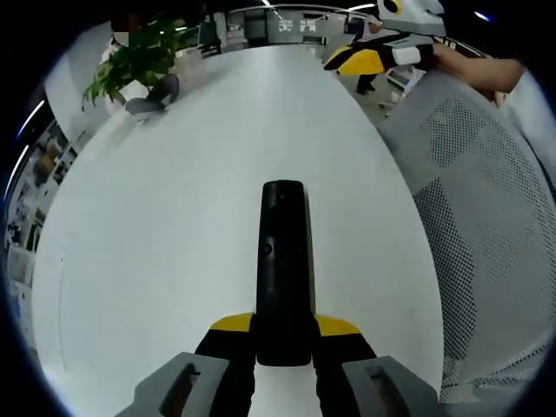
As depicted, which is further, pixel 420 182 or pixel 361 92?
pixel 361 92

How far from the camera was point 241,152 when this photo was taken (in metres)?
0.211

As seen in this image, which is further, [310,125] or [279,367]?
[310,125]

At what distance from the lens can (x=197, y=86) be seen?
1.298 feet

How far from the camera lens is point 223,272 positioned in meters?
0.142

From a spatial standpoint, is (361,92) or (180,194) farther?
(361,92)

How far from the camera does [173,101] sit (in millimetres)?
353

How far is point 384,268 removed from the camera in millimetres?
138

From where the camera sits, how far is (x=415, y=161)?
18.6 centimetres

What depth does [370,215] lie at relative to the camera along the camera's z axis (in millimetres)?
163

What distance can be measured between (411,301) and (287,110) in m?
0.305

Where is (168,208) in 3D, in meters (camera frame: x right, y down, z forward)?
(-0.133, -0.016, 0.176)

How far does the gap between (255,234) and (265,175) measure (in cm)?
6.9

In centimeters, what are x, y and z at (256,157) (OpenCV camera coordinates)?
(-3.6, -7.7, 20.5)

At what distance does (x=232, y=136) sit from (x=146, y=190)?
142 mm

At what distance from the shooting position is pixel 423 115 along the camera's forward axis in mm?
159

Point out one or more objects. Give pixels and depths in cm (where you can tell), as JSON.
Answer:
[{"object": "grey mesh chair", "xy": [486, 226]}, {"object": "white table", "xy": [174, 243], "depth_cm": 15.5}, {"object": "plant", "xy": [130, 65]}, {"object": "long black remote", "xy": [282, 261], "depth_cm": 11.9}]

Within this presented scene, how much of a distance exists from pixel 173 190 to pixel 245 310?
16.1cm
